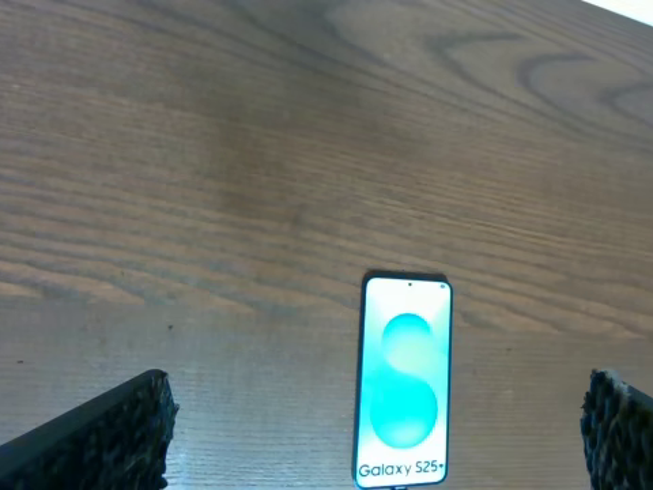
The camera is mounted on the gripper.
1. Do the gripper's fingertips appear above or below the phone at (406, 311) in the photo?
The gripper's fingertips appear below the phone at (406, 311) in the photo.
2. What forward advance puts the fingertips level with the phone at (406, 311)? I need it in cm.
22.0 cm forward.
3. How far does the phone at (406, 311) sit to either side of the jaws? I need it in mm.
Roughly 15 mm to the right.
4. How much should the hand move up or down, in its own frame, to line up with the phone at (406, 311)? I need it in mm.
It's 128 mm down in the gripper's frame.
